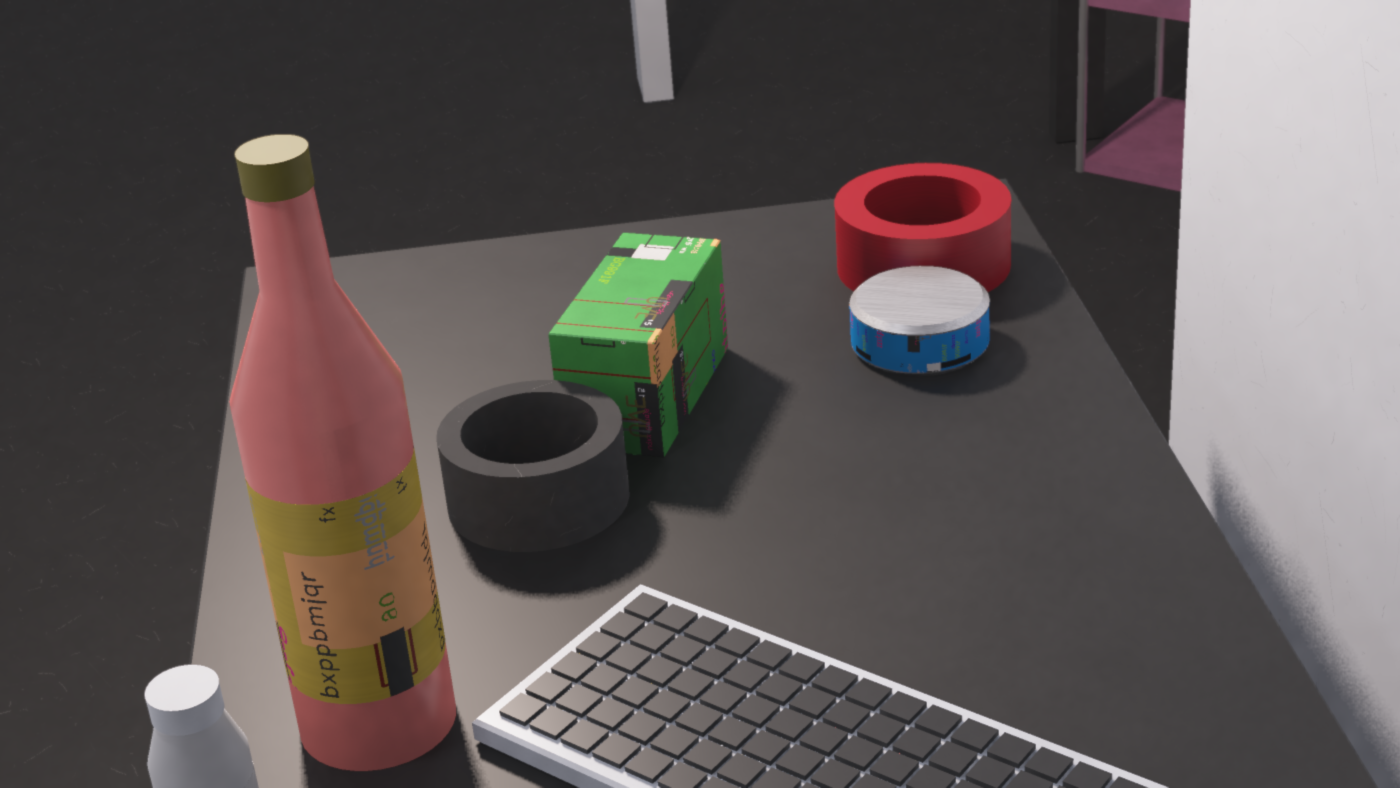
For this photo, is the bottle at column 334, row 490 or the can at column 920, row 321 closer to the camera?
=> the bottle
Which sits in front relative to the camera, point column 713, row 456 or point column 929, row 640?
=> point column 929, row 640
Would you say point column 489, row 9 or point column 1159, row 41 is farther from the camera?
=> point column 489, row 9
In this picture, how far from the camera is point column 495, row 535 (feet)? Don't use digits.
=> four feet
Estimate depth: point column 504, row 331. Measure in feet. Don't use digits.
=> four feet
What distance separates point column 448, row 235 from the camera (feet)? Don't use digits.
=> ten feet
